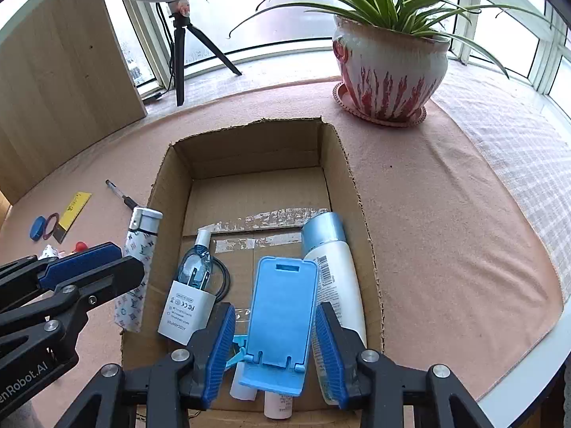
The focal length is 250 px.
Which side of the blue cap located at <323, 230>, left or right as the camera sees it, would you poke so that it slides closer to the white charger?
right

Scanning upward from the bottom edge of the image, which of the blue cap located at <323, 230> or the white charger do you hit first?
the white charger

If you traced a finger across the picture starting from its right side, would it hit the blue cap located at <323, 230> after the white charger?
no

